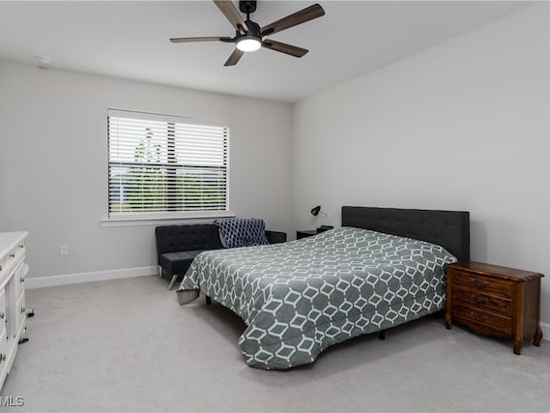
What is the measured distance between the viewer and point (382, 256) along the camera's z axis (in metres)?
3.19

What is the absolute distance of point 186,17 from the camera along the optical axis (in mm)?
2955

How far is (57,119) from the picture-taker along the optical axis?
165 inches

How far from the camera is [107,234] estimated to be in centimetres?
452

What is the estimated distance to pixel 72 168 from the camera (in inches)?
169

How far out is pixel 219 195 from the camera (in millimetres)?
5409

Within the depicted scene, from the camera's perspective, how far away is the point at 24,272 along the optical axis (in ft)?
8.93

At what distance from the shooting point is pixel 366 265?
113 inches

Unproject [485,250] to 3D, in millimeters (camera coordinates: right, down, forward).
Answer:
(1933, 399, 3274)

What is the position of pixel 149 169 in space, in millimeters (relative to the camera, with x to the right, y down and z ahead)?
(-1740, -508, 4803)

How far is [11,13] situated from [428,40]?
3768 millimetres

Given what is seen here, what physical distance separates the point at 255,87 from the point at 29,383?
4.15 metres

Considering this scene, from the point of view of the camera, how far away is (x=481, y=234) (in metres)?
3.30

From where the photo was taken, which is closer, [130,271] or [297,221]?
[130,271]

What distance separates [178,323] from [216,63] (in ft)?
9.29

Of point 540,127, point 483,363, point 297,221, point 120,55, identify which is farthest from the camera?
point 297,221

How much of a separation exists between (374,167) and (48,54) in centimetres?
389

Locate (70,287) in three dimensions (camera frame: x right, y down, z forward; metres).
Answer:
(-2.45, 0.97, 4.13)

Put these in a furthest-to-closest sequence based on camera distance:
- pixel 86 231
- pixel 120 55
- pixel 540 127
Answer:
1. pixel 86 231
2. pixel 120 55
3. pixel 540 127

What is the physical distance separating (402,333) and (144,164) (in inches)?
147

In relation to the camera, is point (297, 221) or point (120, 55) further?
point (297, 221)

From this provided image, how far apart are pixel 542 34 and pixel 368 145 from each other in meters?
1.96

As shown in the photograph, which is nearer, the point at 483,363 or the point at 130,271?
the point at 483,363
